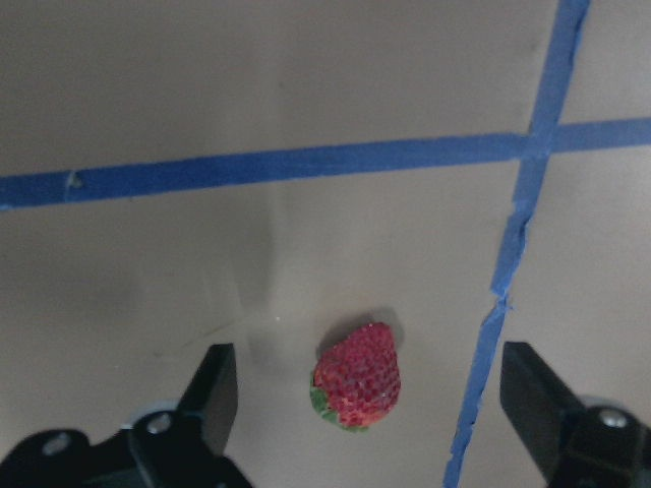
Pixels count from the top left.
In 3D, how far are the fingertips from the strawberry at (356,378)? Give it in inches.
0.4 inches.
